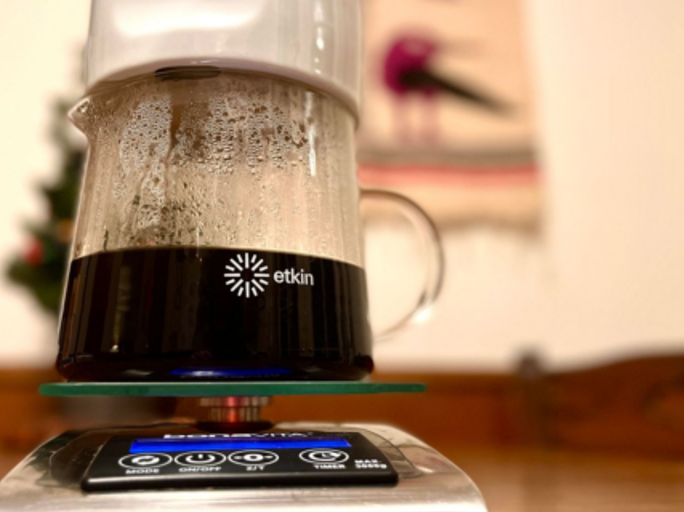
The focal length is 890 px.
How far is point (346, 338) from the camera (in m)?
0.36
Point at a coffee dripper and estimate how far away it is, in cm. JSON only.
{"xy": [221, 170], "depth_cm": 36.2}
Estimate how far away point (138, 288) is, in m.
0.34
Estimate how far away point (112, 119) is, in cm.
38.7
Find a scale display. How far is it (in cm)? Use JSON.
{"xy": [239, 461], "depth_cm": 30.1}
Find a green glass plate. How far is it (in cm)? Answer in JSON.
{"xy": [228, 388], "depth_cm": 31.3}
